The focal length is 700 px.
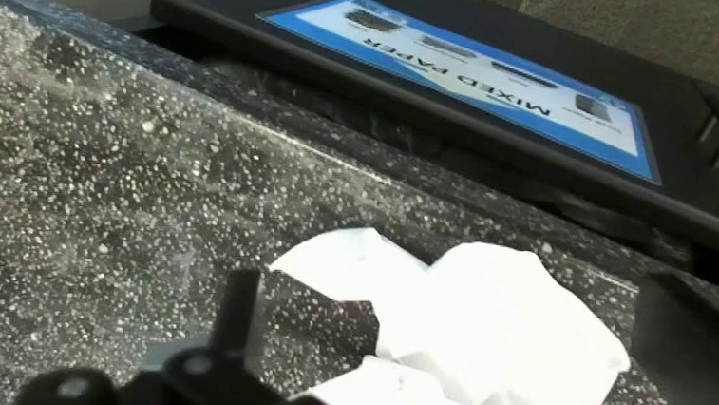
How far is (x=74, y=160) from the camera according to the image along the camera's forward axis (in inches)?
12.80

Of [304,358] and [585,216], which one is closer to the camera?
[304,358]

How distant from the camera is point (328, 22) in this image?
544 millimetres

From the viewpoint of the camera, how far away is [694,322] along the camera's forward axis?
0.14 meters

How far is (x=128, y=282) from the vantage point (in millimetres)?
342

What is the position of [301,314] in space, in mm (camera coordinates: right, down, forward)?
(-27, 51, 317)

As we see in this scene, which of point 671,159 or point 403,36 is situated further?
point 403,36

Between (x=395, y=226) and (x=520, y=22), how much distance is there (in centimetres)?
68.9

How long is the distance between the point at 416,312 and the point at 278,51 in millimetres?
265

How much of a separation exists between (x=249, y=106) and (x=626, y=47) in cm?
87.1

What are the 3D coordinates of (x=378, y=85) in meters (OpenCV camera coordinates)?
(0.012, -0.078, 0.460)

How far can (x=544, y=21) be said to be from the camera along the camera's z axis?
100.3 centimetres

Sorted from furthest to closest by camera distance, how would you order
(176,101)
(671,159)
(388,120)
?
1. (671,159)
2. (388,120)
3. (176,101)

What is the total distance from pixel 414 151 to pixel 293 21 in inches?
5.26

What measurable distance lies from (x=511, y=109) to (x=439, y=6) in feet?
1.14

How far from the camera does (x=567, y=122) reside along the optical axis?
1.657ft

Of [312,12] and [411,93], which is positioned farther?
[312,12]

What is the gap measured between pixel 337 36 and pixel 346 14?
8.2 centimetres

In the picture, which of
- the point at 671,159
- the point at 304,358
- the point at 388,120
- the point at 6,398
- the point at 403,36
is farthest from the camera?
the point at 403,36

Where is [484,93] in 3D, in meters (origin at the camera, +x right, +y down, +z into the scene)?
(0.088, -0.077, 0.500)

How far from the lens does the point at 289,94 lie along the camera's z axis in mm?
496

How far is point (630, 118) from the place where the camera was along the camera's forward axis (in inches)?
23.06

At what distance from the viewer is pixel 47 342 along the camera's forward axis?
0.37 m
